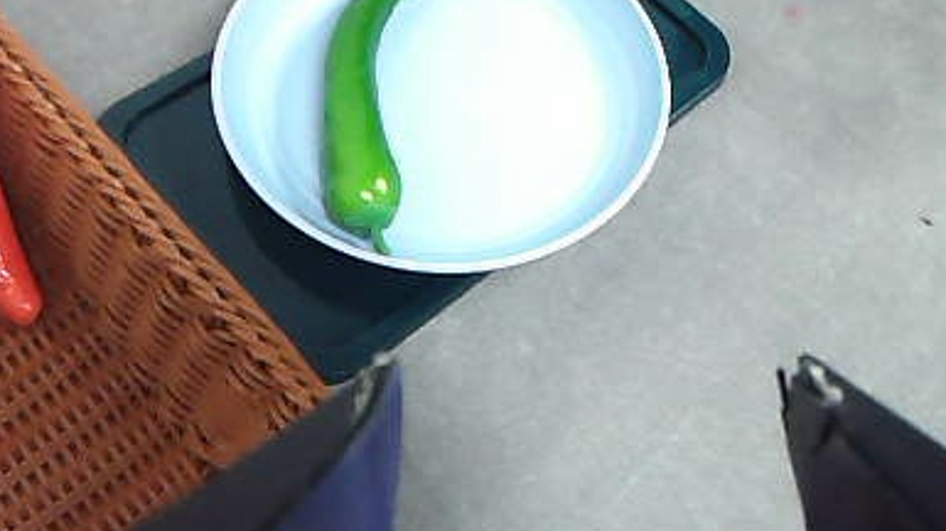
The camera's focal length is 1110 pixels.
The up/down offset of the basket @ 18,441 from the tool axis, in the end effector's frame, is 16 cm down.
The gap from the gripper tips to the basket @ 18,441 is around 35 cm.
